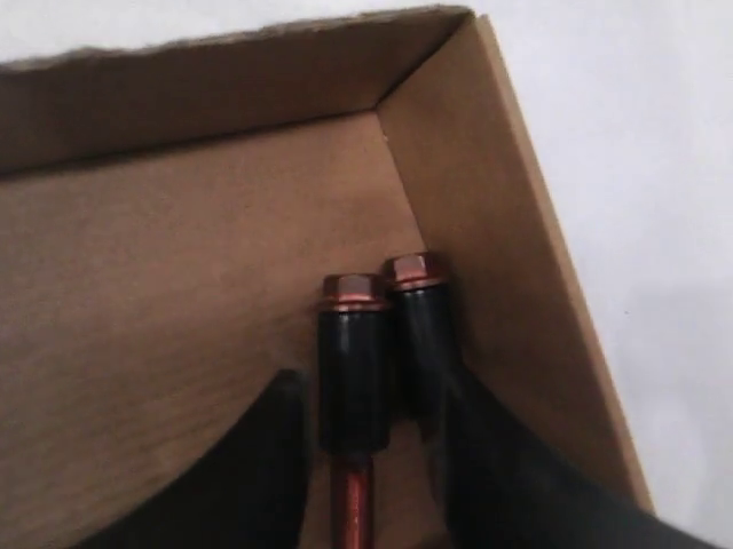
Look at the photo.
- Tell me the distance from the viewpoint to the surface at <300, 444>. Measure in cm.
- I'd say 10.3 centimeters.
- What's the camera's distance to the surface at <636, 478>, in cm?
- 11.7 centimeters.
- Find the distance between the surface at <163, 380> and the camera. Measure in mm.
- Its depth is about 136 millimeters.
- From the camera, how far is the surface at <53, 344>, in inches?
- About 5.0 inches from the camera.
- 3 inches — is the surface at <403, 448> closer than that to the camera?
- No.
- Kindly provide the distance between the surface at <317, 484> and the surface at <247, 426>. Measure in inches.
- Straight line: 2.6 inches.
